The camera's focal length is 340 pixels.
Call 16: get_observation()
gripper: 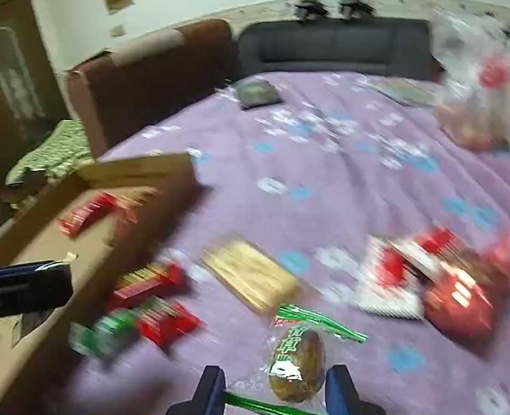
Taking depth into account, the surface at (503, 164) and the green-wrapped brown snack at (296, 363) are 35.8 centimeters apart.
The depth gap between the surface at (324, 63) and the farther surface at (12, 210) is 36.9 centimeters.
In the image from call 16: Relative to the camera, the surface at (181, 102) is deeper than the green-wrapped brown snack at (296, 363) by 156.6 centimeters.
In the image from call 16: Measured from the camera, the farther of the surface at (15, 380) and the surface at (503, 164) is the surface at (503, 164).
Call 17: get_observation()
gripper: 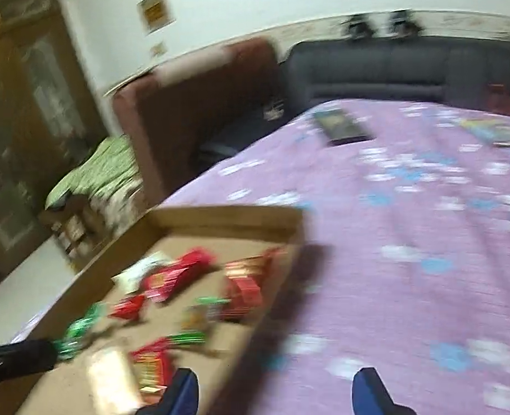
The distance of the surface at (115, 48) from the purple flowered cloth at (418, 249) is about 316.4 centimeters.
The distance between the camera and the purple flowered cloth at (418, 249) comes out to 27.7 centimeters.
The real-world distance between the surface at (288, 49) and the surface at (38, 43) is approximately 237.5 centimeters.
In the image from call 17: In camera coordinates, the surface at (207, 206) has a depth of 36.4 centimeters.
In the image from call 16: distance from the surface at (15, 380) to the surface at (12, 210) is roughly 220.0 centimeters
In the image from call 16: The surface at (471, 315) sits 15.1 centimeters from the camera.
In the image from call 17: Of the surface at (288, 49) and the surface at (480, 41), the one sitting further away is the surface at (288, 49).
